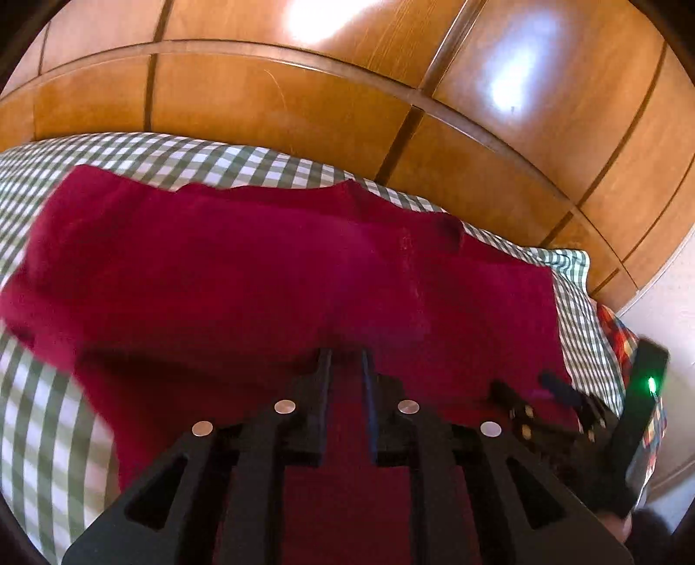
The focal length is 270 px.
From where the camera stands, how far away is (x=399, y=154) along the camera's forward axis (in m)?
0.34

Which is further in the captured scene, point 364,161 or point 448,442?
point 364,161

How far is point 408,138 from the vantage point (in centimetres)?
32.1

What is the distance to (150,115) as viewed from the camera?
0.854 ft

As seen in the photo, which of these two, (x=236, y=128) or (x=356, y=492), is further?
(x=236, y=128)

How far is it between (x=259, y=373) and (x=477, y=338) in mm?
163

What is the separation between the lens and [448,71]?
0.790ft

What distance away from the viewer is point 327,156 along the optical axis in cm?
34.2

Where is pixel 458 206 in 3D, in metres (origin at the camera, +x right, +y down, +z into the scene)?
(0.184, -0.140, 0.402)

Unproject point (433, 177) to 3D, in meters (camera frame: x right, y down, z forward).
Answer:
(0.129, -0.172, 0.364)

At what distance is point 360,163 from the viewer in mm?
352

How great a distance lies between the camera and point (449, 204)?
39.7 centimetres

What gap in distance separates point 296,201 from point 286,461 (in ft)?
0.70

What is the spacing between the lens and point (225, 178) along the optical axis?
0.779 ft

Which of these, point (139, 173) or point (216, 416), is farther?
point (139, 173)

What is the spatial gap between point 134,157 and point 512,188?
1.823ft

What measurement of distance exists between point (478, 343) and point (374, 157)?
0.28 m

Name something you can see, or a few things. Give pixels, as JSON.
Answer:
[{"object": "white wall", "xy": [669, 304]}]
